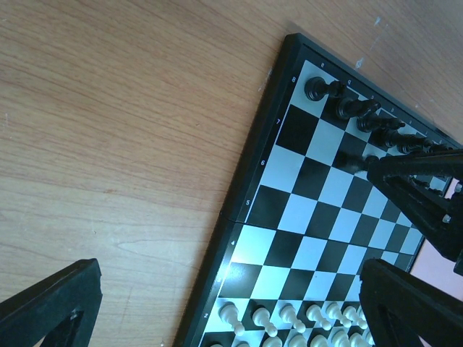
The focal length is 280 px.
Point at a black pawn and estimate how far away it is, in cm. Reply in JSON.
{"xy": [349, 108], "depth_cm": 21.6}
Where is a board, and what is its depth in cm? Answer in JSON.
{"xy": [302, 220], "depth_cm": 24.2}
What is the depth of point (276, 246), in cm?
23.7
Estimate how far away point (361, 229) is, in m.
0.28
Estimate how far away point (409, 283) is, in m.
0.07
